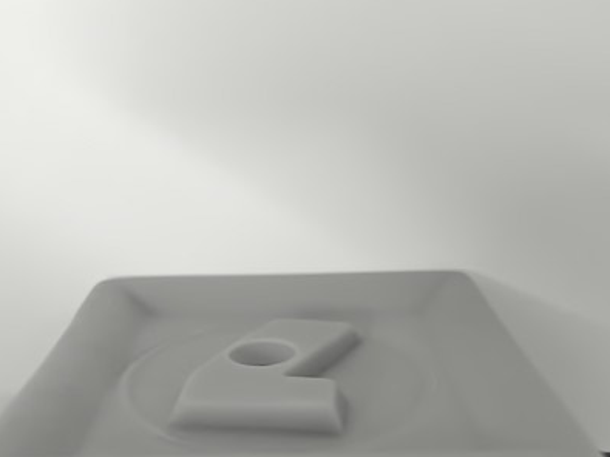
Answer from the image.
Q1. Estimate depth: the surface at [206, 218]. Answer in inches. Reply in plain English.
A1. The estimated depth of the surface at [206, 218] from the camera is 4.4 inches.

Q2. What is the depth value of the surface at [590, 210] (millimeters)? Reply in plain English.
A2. The distance between the lens and the surface at [590, 210] is 113 millimeters.

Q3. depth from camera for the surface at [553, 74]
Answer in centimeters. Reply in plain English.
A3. The camera sees the surface at [553, 74] at a depth of 10.9 centimeters.

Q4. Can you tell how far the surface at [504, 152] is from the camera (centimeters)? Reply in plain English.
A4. The range from the camera to the surface at [504, 152] is 11.1 centimeters.

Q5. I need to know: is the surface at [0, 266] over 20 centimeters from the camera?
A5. No

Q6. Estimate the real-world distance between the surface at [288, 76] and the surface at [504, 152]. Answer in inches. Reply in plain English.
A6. From the surface at [288, 76] to the surface at [504, 152] it is 1.3 inches.

